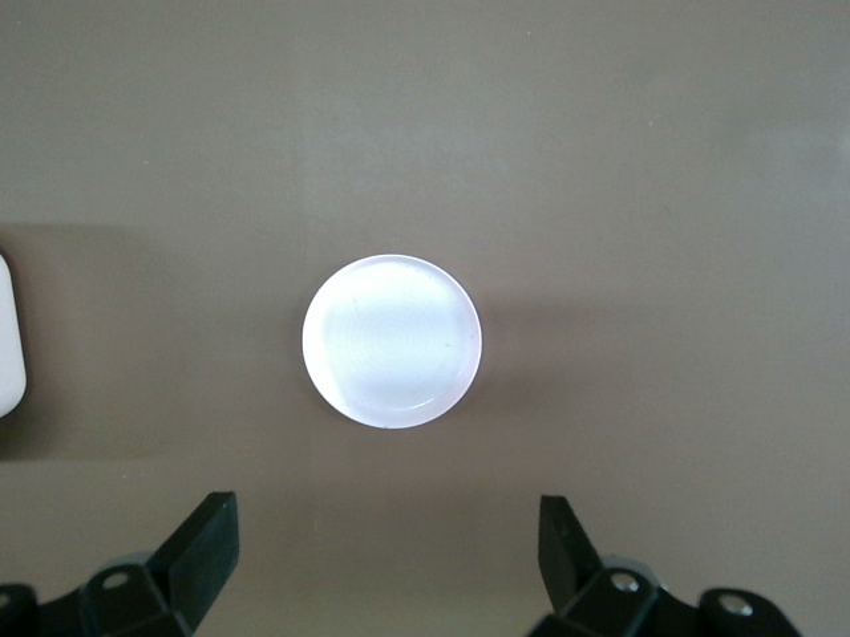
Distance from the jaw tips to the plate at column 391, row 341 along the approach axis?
approx. 38.5 centimetres

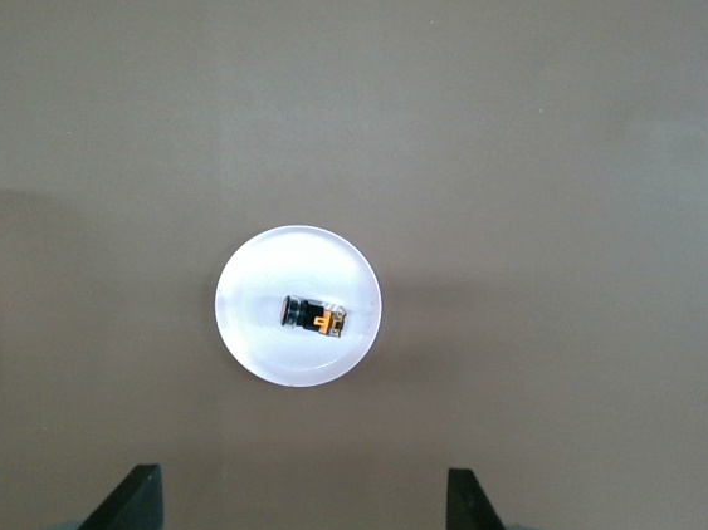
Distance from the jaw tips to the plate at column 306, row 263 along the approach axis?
approx. 39.5 centimetres

